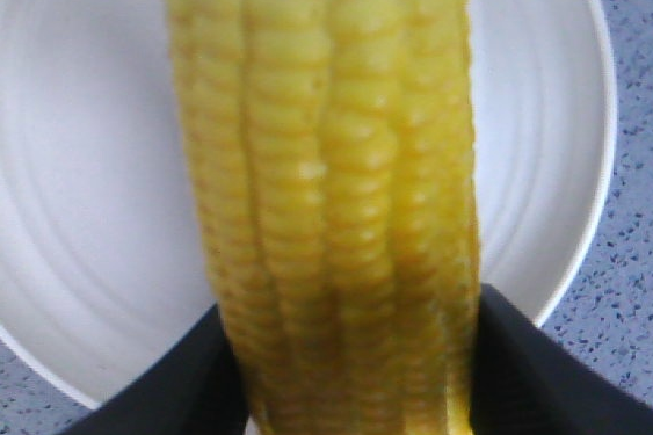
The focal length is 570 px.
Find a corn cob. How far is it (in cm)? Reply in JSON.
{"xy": [320, 55], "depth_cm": 7.3}
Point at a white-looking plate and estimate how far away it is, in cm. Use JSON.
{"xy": [102, 284], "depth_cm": 18.9}
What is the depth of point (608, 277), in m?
0.197
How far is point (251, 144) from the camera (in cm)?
7.8
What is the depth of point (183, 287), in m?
0.192
